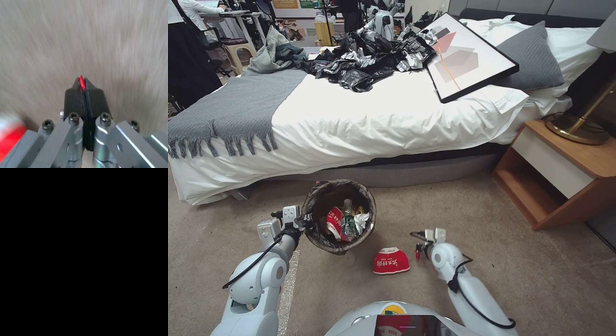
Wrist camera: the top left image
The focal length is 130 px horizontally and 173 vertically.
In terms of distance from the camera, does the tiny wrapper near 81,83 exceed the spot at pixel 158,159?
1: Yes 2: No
1
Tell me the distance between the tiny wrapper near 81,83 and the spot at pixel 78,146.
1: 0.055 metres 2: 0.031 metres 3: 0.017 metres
1
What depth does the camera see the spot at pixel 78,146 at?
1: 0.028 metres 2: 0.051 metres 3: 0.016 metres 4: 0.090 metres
4
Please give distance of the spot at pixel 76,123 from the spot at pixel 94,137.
0.019 metres
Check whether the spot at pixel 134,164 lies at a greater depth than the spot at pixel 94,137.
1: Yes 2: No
2
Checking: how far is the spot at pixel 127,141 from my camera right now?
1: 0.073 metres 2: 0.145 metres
1
